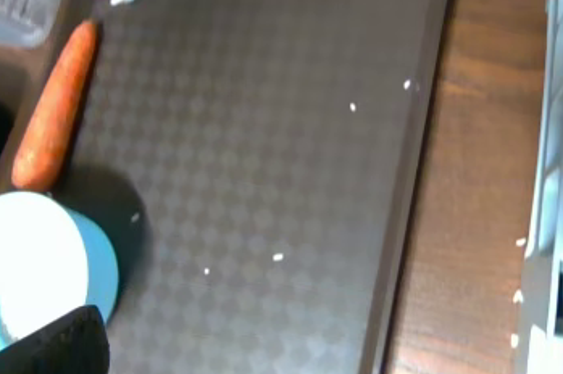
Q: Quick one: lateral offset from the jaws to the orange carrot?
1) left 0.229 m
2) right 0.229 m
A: 1
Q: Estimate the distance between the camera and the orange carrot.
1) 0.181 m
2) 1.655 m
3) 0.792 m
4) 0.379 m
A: 4
